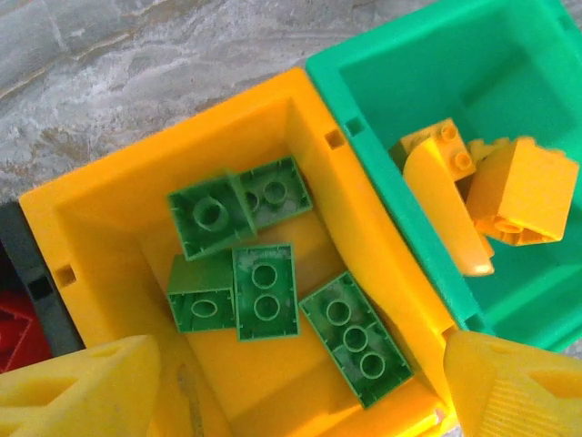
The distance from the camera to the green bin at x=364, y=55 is 14.8 cm.
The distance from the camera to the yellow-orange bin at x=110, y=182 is 13.4 cm.
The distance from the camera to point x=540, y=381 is 6.8 cm.
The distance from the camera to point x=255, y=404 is 19.5 cm.
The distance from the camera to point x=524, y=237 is 17.5 cm.
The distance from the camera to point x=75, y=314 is 12.4 cm.
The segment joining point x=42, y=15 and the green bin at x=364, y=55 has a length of 20.9 cm.
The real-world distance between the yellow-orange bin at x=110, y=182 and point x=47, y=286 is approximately 4.3 cm.
